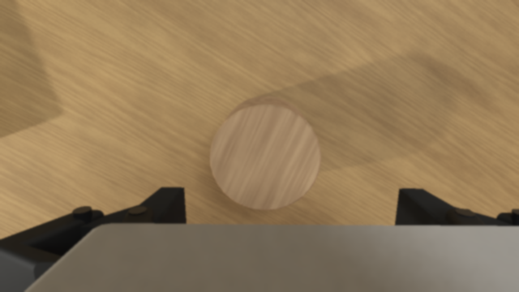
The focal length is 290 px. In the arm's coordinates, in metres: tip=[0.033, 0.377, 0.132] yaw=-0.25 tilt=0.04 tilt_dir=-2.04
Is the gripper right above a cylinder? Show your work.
Cylinder: pixel (265, 154)
Spot straight below the gripper: (283, 173)
Offset right in the image ≈ -0.009 m
Offset up in the image ≈ 0.010 m
Image right, in the arm's axes = (cos(yaw), sin(yaw)) = (cos(-0.25), sin(-0.25)) = (0.969, -0.247)
Image up, in the arm's axes = (-sin(yaw), cos(yaw)) = (0.247, 0.969)
Move = offset right × image right + offset up × image up = -0.009 × (0.969, -0.247) + 0.010 × (0.247, 0.969) = (-0.006, 0.012) m
Target = tip + move = (0.033, 0.377) + (-0.006, 0.012) = (0.027, 0.389) m
Length of the move = √((-0.006)² + 0.012²) = 0.013 m
Lined up (within 0.02 m)? 0.013 < 0.02, so yes
